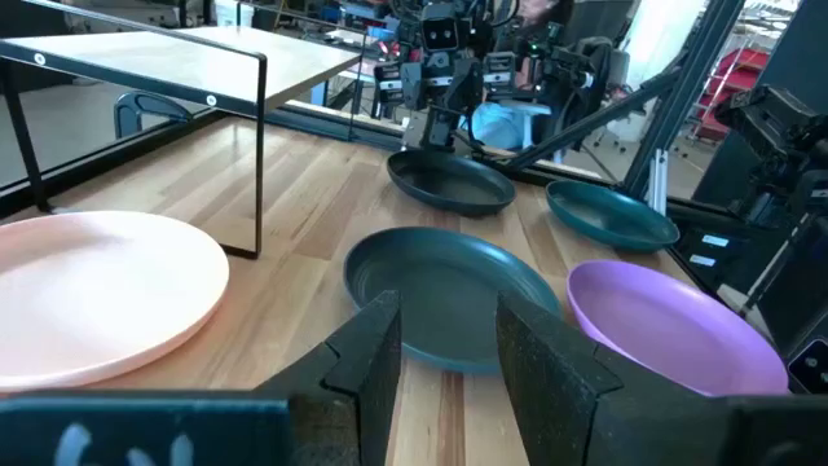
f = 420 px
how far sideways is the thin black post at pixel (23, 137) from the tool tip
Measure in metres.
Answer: Left 0.341 metres.
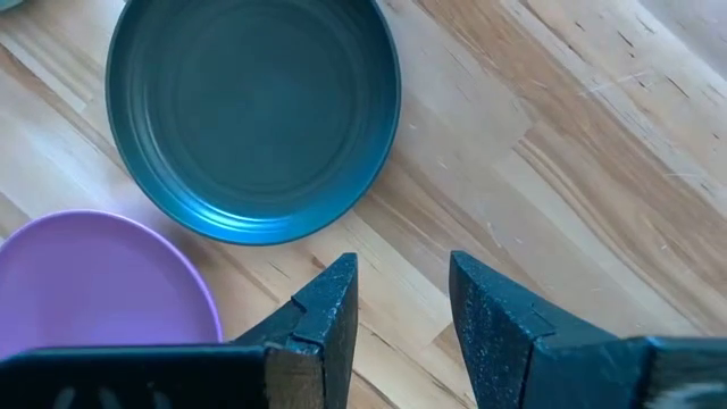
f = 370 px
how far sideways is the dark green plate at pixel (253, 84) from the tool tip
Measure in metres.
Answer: Left 0.093 metres.
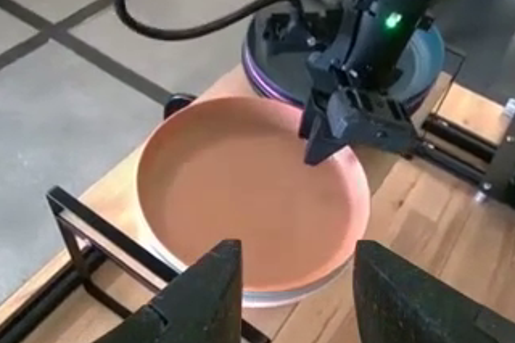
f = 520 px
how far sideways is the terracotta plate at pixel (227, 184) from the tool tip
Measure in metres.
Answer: Left 0.036 metres.
